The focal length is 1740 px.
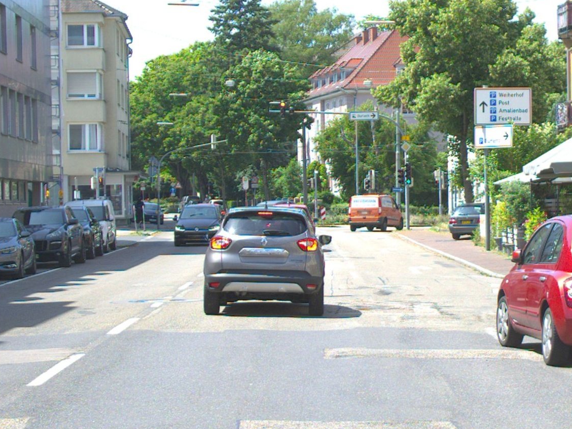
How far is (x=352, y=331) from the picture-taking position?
2176 cm

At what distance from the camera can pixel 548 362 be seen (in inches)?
688

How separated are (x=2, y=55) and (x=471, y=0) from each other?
2894cm

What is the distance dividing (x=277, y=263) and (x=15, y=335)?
439 cm

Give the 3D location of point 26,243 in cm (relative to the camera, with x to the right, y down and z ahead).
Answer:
(-604, 67, 4057)

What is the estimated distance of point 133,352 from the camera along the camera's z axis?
18516 mm

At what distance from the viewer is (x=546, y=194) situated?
47.2 m

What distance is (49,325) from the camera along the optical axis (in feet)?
76.3

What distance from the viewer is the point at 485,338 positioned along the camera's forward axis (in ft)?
67.1

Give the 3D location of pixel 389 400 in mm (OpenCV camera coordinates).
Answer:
(833, 1492, 14028)

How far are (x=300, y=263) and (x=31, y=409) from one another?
11211 mm

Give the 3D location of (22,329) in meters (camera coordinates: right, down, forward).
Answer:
(-3.40, 1.48, 22.52)

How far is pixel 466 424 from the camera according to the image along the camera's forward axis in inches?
494

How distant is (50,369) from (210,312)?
28.1 feet

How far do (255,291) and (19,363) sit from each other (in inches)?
280

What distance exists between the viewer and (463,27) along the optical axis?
7973cm

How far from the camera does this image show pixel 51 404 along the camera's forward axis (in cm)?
1349
